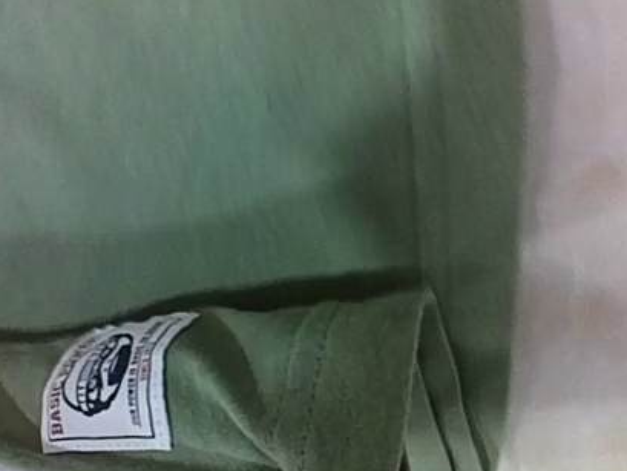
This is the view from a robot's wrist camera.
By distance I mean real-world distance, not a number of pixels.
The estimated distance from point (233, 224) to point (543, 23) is 77 millimeters.
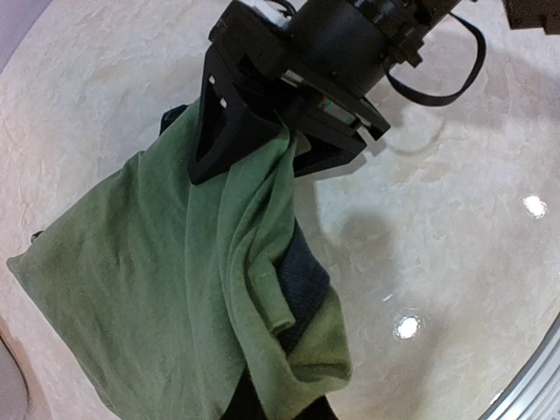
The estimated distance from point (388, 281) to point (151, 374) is 204 millimeters.
